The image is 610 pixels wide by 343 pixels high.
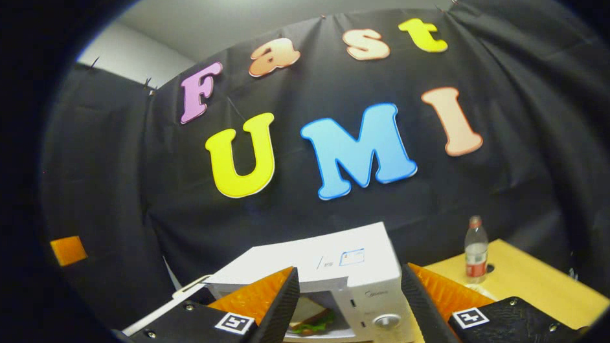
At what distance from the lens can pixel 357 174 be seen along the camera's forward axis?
65.3 cm

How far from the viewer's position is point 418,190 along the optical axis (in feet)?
1.939

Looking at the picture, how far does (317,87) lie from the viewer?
721 millimetres

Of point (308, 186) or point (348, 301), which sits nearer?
point (348, 301)

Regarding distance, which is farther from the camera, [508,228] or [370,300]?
[508,228]

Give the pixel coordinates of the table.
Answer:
(525,285)

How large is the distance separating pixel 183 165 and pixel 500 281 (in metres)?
1.217

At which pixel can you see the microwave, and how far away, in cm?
(344, 262), 34.0 cm

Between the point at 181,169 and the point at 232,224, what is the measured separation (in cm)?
37.5

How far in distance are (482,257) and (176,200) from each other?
1107 millimetres

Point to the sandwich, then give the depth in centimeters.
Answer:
(311,322), 34.7 centimeters

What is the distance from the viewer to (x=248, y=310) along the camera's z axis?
0.085 m

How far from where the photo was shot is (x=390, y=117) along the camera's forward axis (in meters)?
0.640

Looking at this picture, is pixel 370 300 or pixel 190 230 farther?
pixel 190 230

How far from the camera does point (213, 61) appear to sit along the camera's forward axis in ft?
2.858

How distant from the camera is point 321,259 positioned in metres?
0.382

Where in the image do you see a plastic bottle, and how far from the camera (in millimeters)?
(476,250), 339 millimeters

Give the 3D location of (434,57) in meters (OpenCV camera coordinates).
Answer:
(0.498, -0.562, 0.609)

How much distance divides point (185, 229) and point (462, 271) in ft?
3.422

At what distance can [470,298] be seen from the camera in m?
0.064

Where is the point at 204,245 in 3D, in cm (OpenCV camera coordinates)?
(-43.7, 33.5, 74.5)
